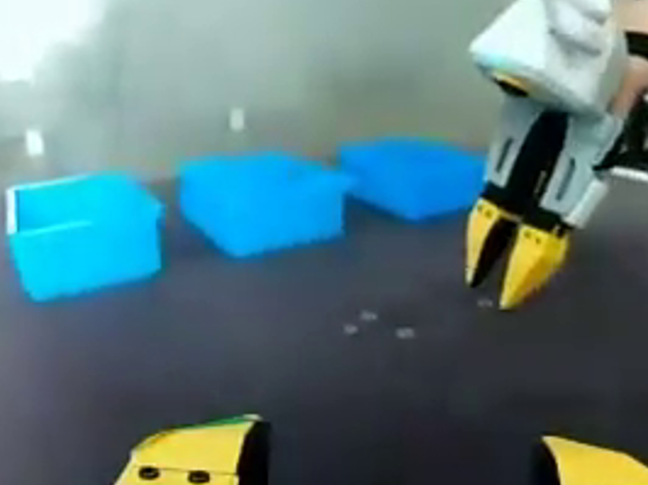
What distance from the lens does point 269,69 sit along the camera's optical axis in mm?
750

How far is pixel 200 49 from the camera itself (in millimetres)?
687

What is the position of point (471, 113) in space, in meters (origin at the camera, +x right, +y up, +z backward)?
(0.295, 0.261, -0.992)

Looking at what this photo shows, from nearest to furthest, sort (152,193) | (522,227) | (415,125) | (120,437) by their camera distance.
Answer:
1. (120,437)
2. (522,227)
3. (152,193)
4. (415,125)

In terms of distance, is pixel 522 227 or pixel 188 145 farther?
pixel 188 145

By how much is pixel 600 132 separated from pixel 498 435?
178mm

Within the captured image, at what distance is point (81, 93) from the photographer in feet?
2.035

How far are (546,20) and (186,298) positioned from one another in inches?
11.05

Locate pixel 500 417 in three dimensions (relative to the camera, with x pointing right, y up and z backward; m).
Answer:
(0.078, -0.081, -0.217)

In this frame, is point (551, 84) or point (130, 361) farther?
point (130, 361)

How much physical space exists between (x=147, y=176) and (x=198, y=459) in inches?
26.39

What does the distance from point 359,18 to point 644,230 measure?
1.866ft

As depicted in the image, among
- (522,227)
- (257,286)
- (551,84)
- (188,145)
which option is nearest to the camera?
(551,84)

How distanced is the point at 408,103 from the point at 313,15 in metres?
0.248

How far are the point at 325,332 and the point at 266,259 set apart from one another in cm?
12.5

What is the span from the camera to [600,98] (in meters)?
0.244

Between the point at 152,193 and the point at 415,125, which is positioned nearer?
the point at 152,193

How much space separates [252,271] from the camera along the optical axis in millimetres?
387

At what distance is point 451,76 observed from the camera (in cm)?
93.7

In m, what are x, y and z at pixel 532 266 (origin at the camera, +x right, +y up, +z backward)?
(0.123, -0.016, -0.289)

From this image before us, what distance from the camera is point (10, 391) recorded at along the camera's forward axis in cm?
23.0

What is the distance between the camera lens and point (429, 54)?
895 mm

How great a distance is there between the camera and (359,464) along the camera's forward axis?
196 mm
